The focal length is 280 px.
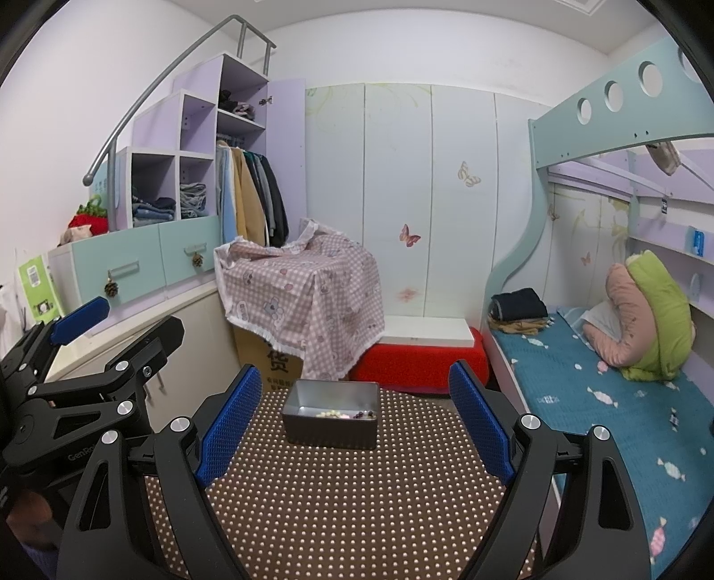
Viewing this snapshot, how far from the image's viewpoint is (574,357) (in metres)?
1.007

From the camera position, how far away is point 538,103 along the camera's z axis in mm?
1109

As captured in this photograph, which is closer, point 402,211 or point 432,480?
point 432,480

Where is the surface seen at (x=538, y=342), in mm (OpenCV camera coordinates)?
(977, 235, 1190)

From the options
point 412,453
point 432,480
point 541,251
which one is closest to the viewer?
point 432,480

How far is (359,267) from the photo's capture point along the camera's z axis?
137.5 centimetres

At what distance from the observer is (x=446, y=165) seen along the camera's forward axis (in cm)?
140.9

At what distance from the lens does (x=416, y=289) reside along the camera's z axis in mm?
1678

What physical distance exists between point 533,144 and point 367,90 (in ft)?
3.476

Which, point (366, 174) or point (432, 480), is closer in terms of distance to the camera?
point (432, 480)

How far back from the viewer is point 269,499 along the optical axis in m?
0.286

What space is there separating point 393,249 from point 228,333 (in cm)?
103.9

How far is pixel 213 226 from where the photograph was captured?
1.124 meters

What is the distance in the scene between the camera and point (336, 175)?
156.3cm

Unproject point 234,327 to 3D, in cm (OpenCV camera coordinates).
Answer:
(-52.8, 13.6, 115.9)

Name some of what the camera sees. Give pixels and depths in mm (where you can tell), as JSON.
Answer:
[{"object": "grey rectangular metal tin", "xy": [331, 415]}, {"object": "brown polka-dot table", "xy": [338, 499], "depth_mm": 294}]

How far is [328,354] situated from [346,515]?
73.6 centimetres

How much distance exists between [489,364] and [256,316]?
4.058ft
